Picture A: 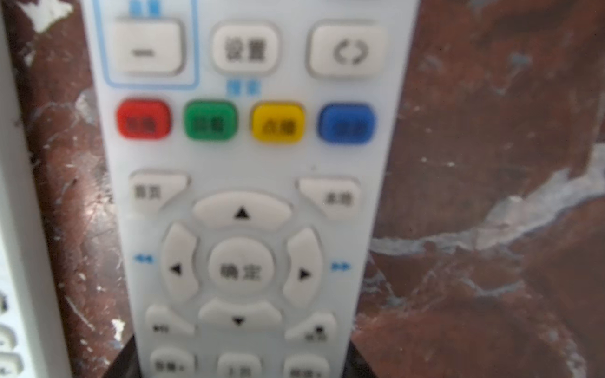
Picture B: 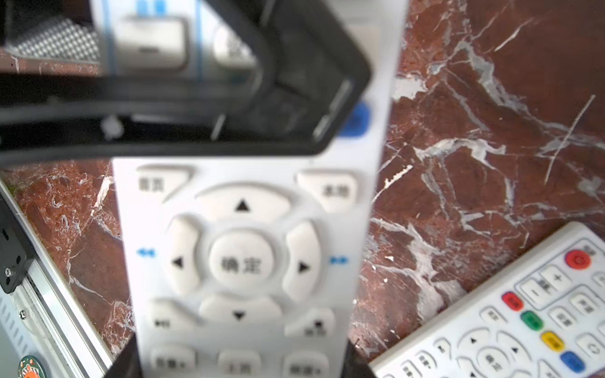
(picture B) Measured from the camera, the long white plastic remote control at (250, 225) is 6 cm away.
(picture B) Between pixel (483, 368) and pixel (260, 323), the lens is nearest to pixel (260, 323).
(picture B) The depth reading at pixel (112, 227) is 28 cm.
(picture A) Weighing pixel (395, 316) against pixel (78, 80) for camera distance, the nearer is pixel (78, 80).
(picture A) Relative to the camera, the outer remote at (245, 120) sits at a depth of 5 cm.
